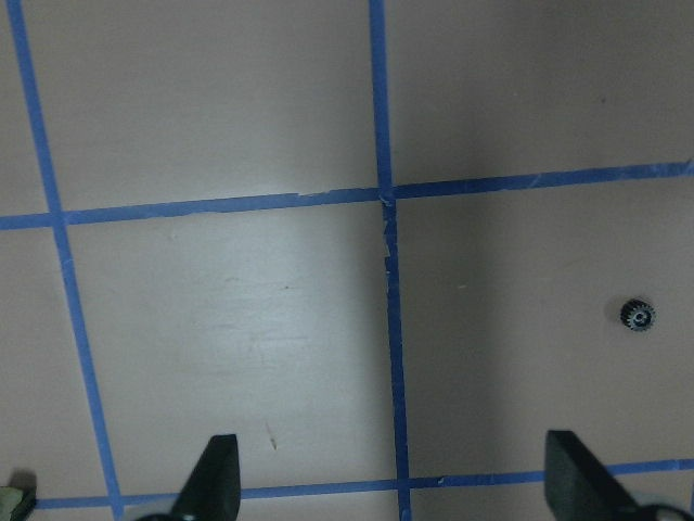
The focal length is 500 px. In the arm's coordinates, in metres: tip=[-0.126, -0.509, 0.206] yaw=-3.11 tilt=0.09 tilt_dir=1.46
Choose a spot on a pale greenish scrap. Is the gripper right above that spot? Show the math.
Pale greenish scrap: pixel (12, 498)
Going straight down, the gripper lands at: (372, 279)
Error right in the image ≈ -0.289 m
Error up in the image ≈ -0.170 m
Image right, in the arm's axes = (cos(yaw), sin(yaw)) = (cos(-3.11), sin(-3.11)) = (-1.000, -0.032)
Image up, in the arm's axes = (-sin(yaw), cos(yaw)) = (0.032, -1.000)
Move = error right × image right + error up × image up = -0.289 × (-1.000, -0.032) + (-0.170) × (0.032, -1.000) = (0.284, 0.179) m
Goal = tip + move = (-0.126, -0.509) + (0.284, 0.179) = (0.158, -0.330) m
Distance to move = √(0.284² + 0.179²) = 0.336 m
Lined up (within 0.02 m)? 0.336 ≥ 0.02, so no
